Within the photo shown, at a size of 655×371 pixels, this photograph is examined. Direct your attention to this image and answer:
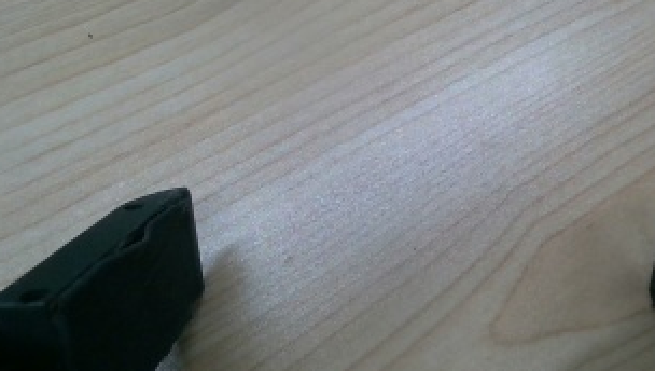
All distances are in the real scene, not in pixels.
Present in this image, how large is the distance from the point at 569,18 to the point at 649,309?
0.262 ft

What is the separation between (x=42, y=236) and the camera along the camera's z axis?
0.109m

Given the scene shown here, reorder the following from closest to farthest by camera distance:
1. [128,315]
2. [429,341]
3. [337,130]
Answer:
[128,315] < [429,341] < [337,130]

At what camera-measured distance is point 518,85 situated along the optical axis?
4.51 inches

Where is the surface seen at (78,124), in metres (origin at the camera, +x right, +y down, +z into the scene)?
(-0.061, -0.015, 0.121)

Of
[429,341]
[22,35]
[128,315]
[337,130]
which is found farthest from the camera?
[22,35]

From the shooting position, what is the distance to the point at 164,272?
0.253ft

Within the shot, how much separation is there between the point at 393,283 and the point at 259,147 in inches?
1.77

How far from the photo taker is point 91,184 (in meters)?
0.113

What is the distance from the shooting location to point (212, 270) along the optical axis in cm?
10.2

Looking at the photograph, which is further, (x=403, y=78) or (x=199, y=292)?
(x=403, y=78)

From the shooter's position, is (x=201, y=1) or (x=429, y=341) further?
(x=201, y=1)

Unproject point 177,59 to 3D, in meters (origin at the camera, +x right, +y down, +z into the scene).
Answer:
(-0.039, -0.033, 0.127)

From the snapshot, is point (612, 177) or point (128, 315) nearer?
point (128, 315)

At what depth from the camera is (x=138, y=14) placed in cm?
13.6

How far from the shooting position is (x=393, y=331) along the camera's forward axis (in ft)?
0.303

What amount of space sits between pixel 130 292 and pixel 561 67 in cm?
11.0

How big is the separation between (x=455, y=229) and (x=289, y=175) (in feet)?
0.130

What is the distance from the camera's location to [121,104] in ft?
0.401

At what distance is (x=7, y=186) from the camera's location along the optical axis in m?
0.115

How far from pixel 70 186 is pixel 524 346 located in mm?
105

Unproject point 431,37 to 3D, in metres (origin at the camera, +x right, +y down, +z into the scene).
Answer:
(0.029, -0.040, 0.124)

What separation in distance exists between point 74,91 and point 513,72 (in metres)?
0.113
